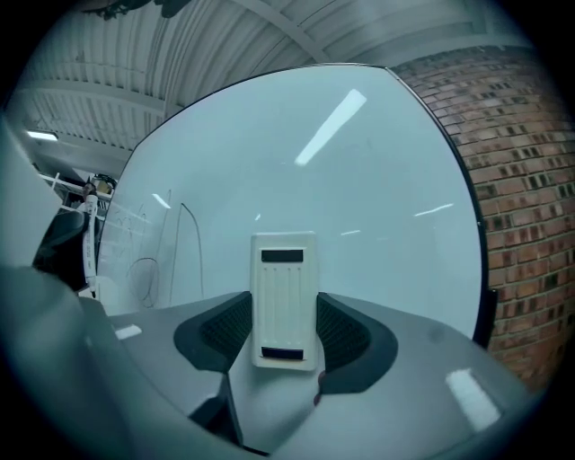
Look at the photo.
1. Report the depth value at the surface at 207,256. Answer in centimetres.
14.8 centimeters
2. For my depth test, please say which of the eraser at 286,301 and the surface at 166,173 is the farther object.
the surface at 166,173
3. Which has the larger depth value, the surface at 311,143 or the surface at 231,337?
the surface at 311,143
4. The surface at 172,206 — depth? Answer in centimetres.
18.4 centimeters
